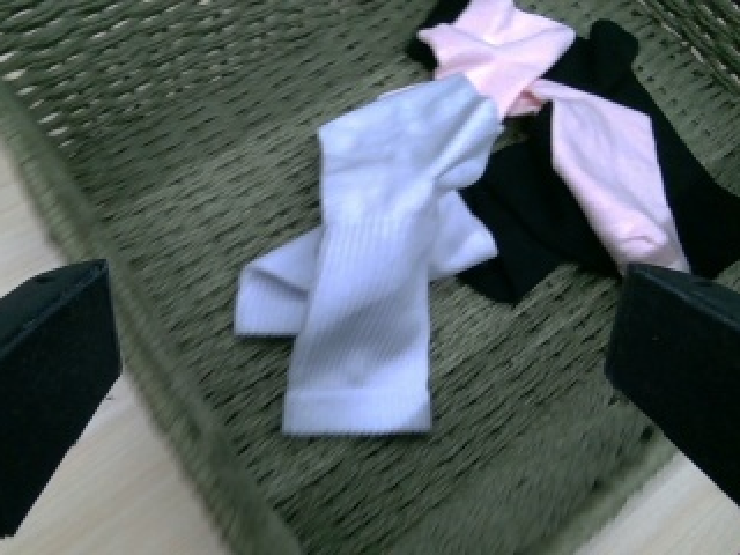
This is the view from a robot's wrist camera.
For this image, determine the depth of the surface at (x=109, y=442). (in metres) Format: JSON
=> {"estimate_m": 0.224}
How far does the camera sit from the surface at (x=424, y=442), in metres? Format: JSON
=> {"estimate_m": 0.242}
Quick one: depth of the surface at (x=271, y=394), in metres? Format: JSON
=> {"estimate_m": 0.237}
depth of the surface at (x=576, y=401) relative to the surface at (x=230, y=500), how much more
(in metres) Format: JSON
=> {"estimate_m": 0.133}
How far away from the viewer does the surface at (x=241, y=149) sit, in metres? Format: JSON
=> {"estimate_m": 0.277}
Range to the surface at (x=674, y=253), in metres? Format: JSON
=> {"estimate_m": 0.256}
